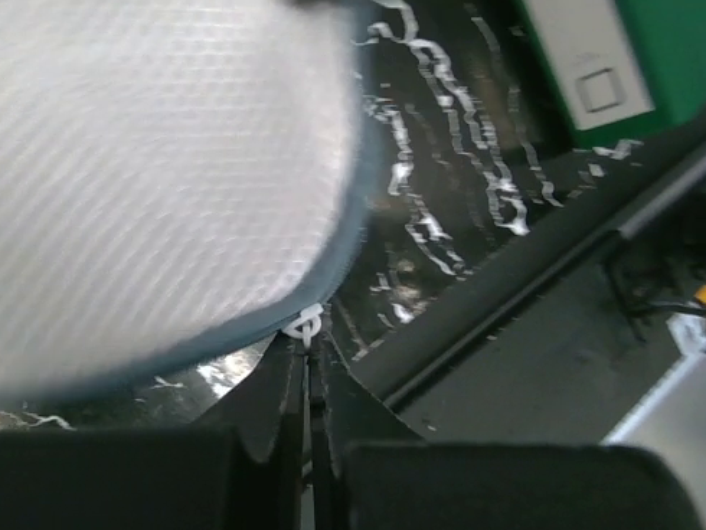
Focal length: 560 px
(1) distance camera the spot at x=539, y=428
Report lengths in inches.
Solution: That's 15.0 inches.
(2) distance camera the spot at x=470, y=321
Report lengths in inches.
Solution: That's 14.4 inches.
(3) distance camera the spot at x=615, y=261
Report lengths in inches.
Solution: That's 16.2 inches.
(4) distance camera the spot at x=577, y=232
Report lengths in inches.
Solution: That's 16.2 inches.
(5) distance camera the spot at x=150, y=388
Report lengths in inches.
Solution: That's 10.8 inches.
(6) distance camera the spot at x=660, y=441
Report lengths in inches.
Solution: That's 17.1 inches.
